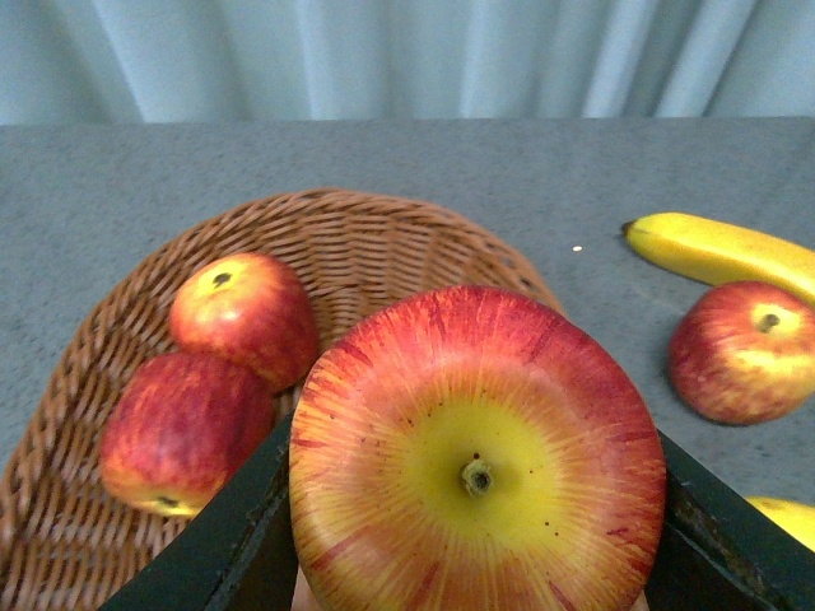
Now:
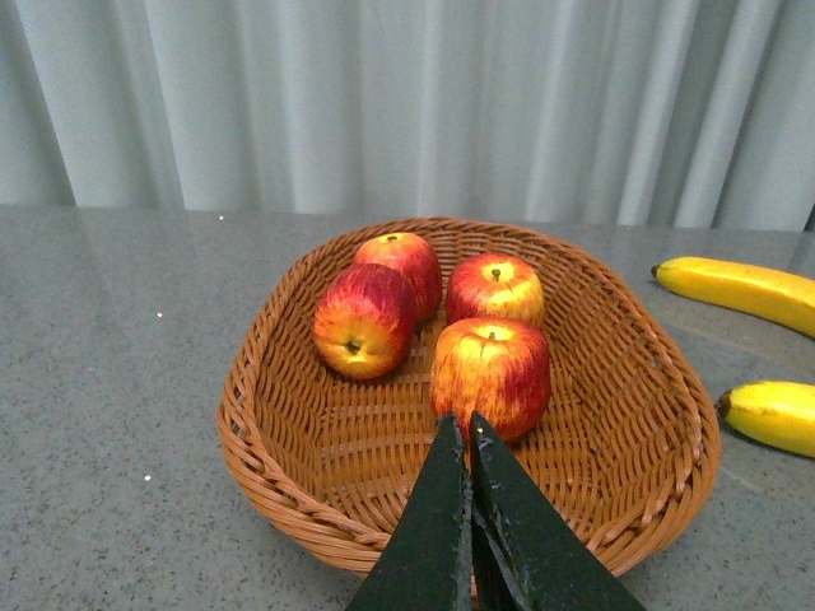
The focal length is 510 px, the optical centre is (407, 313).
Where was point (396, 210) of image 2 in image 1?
[287, 109]
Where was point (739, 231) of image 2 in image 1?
[739, 120]
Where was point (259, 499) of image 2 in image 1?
out of view
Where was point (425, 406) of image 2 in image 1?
hidden
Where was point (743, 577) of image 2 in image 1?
out of view
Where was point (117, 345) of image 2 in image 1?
out of view
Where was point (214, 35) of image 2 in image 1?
out of view
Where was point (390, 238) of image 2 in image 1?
[218, 281]
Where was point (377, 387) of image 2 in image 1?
hidden
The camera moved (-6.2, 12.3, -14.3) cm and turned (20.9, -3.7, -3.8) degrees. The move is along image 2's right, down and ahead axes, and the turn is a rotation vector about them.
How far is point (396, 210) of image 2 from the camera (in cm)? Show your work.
In image 1: (287, 109)
Lens distortion: small
Without the rotation = (287, 109) rotated by (-20.9, 3.7, 3.8) degrees = (336, 300)
Shift in y = 300 - 210 = 90 px
Pixels from centre = 300 - 313 = -13 px
Depth = (focal length × move down - pixels from centre × move ahead) / shift = (510 × 12.3 - (-13) × (-14.3)) / 90 = (6273 - 185.9) / 90 = 6087.1 / 90 = 67.6 cm
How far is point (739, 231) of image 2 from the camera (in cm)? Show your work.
In image 1: (739, 120)
Lens distortion: small
Without the rotation = (739, 120) rotated by (-20.9, 3.7, 3.8) degrees = (772, 333)
Shift in y = 333 - 231 = 102 px
Pixels from centre = 333 - 313 = 20 px
Depth = (focal length × move down - pixels from centre × move ahead) / shift = (510 × 12.3 - 20 × (-14.3)) / 102 = (6273 - (-286)) / 102 = 6559 / 102 = 64.3 cm
